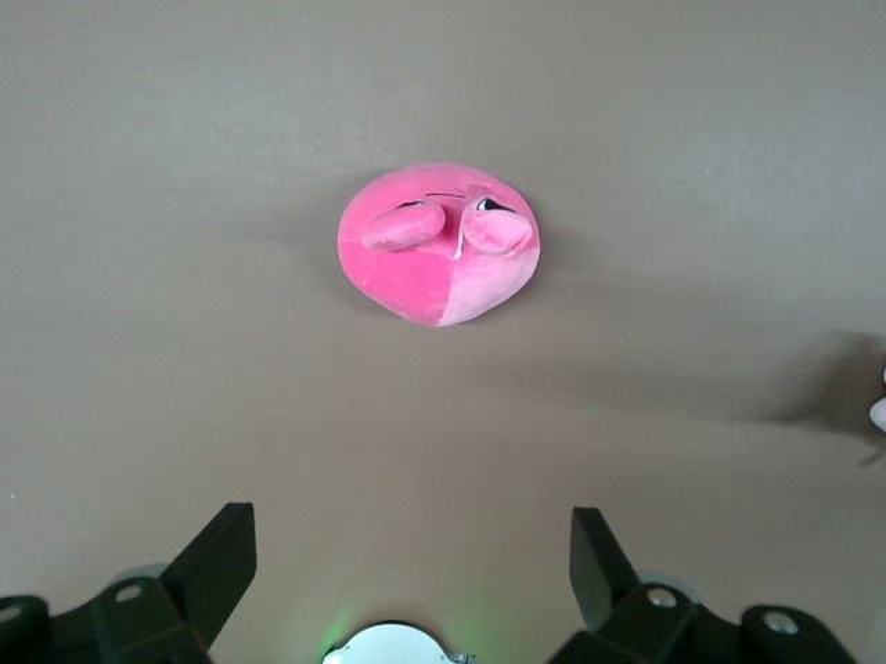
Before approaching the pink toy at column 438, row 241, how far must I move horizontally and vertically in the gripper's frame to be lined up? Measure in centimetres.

0.3 right, then 11.5 up

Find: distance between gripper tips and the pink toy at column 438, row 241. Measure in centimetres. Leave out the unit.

29.3

